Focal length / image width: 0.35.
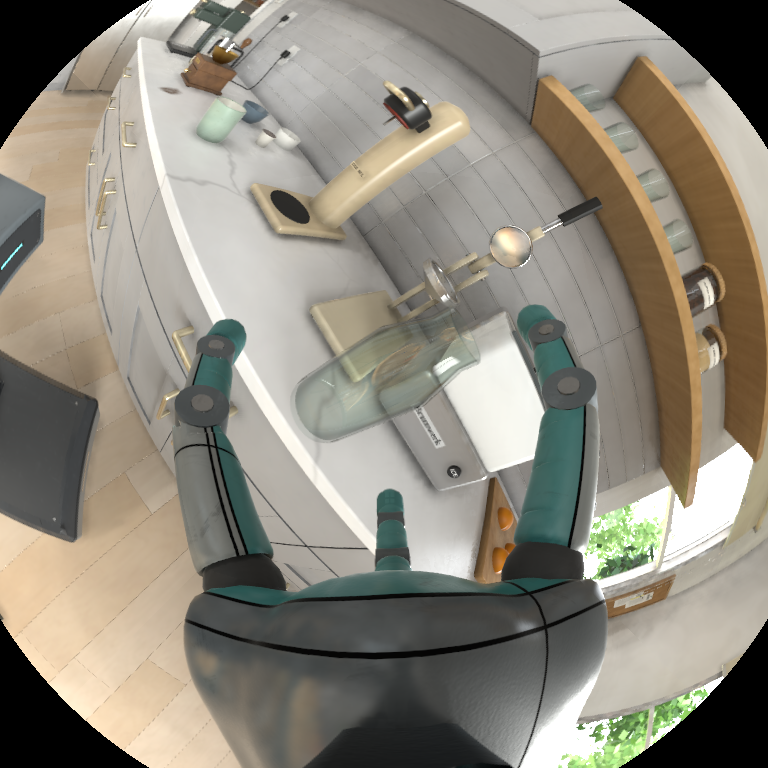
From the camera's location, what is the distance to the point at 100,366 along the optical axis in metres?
0.666

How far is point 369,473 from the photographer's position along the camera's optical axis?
37.5cm

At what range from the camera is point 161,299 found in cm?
37.1

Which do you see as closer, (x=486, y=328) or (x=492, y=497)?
(x=486, y=328)

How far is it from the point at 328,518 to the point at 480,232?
0.743 metres

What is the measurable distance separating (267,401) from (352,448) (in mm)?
136

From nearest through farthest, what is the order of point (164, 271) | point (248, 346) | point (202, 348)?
point (202, 348) → point (248, 346) → point (164, 271)

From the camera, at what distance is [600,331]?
57.6 centimetres

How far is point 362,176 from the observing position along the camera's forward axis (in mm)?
434

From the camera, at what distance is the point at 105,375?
679 millimetres

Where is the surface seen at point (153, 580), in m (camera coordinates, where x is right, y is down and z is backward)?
(-0.841, 0.717, -0.540)

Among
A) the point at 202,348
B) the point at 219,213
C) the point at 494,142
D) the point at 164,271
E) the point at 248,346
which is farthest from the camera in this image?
the point at 494,142

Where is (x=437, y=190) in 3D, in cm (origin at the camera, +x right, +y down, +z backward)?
(14.7, -53.3, -60.6)

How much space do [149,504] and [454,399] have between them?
1.112 m

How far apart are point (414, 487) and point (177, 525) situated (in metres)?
0.969

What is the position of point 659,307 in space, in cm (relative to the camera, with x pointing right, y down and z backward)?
(63.4, -17.6, -37.4)

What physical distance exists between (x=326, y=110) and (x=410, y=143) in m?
0.574

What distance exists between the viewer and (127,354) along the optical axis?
56.8cm

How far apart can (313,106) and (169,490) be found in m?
1.537

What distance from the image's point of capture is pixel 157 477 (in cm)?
74.9

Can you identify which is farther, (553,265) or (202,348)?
(553,265)

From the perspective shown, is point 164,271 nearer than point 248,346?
No

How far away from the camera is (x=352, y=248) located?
0.643 metres
